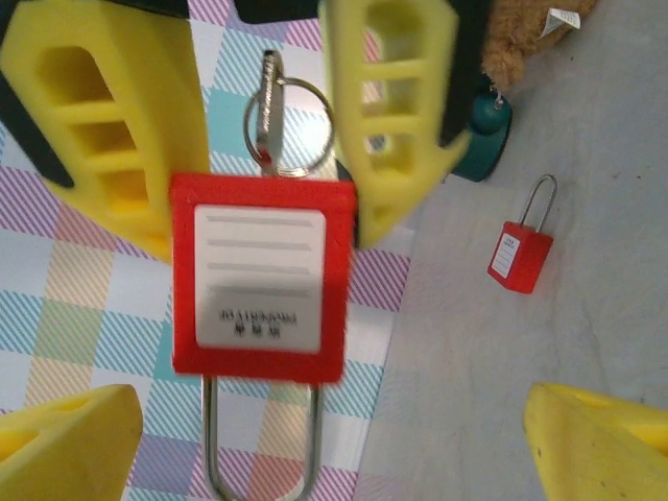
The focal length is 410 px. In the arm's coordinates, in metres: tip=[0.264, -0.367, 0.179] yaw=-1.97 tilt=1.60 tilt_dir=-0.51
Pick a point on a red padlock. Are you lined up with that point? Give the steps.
Red padlock: pixel (261, 277)
Spot straight below the gripper: (331, 406)
Offset right in the picture: about 0.025 m (measured parallel to the ground, though from here the point appears left of the landing spot)
Offset up in the picture: about 0.002 m
Picture right, in the arm's axes = (cos(yaw), sin(yaw)) = (cos(-1.97), sin(-1.97)) = (-0.389, -0.921)
Picture up, in the arm's axes = (-sin(yaw), cos(yaw)) = (0.921, -0.389)
Move = offset right * picture right + offset up * picture up = 0.025 * (-0.389, -0.921) + 0.002 * (0.921, -0.389) = (-0.008, -0.024) m
Target = tip + move = (0.264, -0.367) + (-0.008, -0.024) = (0.256, -0.391) m
Distance to move = sqrt((-0.008)^2 + (-0.024)^2) = 0.025 m
Lined up (within 0.02 m)? 0.025 >= 0.02, so no
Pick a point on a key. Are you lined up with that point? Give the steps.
Key: pixel (271, 99)
Spot straight below the gripper: (331, 406)
Offset right in the picture: about 0.059 m (measured parallel to the ground, though from here the point appears left of the landing spot)
Offset up in the picture: about 0.019 m
Picture right, in the arm's axes = (cos(yaw), sin(yaw)) = (cos(-1.97), sin(-1.97)) = (-0.389, -0.921)
Picture up, in the arm's axes = (-sin(yaw), cos(yaw)) = (0.921, -0.389)
Move = offset right * picture right + offset up * picture up = 0.059 * (-0.389, -0.921) + 0.019 * (0.921, -0.389) = (-0.005, -0.062) m
Target = tip + move = (0.264, -0.367) + (-0.005, -0.062) = (0.259, -0.429) m
Distance to move = sqrt((-0.005)^2 + (-0.062)^2) = 0.062 m
Lined up (within 0.02 m)? 0.062 >= 0.02, so no
